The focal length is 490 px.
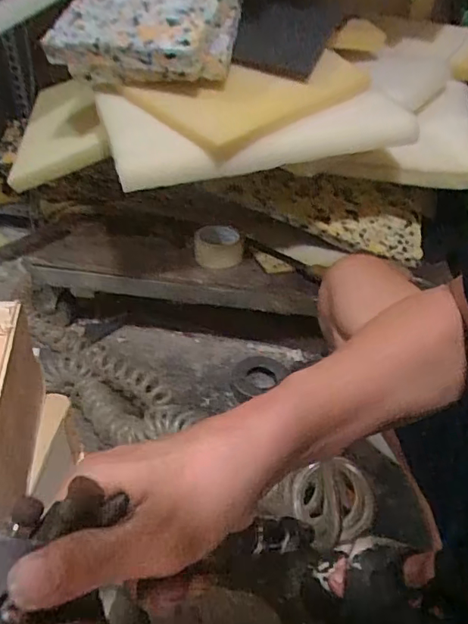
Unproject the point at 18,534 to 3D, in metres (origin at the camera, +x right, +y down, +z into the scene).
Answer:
(-0.084, 0.087, 0.193)

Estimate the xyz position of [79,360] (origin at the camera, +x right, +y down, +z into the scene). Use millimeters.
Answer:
(-304, 94, 970)

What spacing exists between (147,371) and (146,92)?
0.502 meters

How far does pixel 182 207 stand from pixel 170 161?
35.7 cm

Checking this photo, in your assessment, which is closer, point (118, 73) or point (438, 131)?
point (118, 73)

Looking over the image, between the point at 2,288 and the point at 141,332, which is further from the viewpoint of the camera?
the point at 2,288

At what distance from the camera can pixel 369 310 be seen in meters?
0.683

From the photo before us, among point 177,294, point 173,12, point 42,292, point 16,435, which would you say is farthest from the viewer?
point 42,292

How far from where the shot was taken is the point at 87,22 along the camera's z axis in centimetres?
72.6

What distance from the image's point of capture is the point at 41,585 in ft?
0.601

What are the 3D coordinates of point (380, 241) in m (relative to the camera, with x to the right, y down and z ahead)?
(0.290, -0.138, 0.976)

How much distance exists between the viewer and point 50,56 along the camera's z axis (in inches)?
29.11

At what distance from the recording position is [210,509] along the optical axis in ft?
0.696

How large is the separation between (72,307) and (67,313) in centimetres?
1.8

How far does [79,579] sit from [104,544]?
1.5 cm

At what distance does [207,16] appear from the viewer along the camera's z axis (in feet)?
2.256

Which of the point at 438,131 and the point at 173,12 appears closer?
the point at 173,12

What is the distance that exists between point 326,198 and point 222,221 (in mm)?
211

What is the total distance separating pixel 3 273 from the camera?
123.7cm

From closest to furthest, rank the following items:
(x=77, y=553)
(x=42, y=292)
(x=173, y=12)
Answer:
(x=77, y=553)
(x=173, y=12)
(x=42, y=292)

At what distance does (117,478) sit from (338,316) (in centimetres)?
49.6

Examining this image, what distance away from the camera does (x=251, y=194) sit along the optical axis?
915 mm

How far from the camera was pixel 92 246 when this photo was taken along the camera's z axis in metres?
1.013
